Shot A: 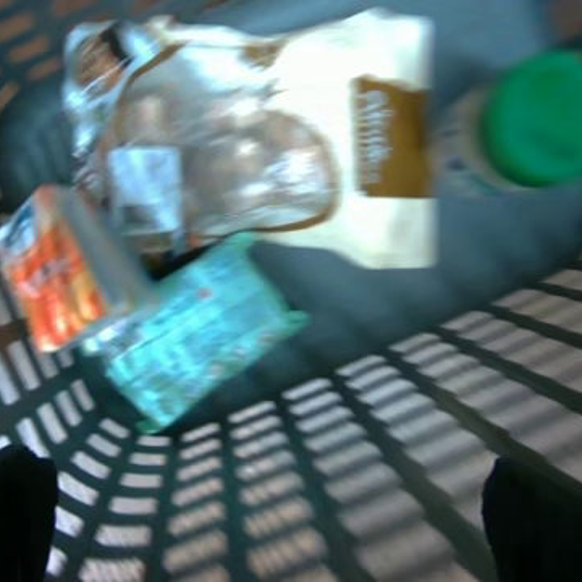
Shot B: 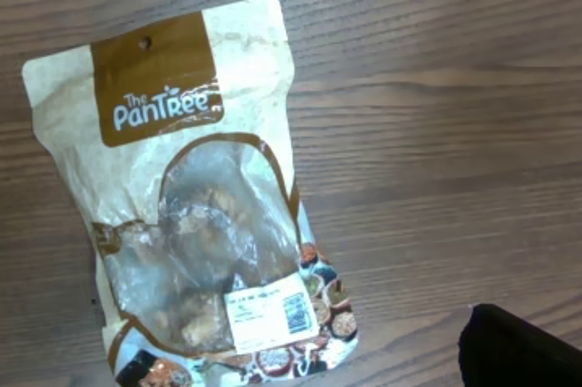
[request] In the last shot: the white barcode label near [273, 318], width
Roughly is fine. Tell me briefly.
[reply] roughly 0.05 meters
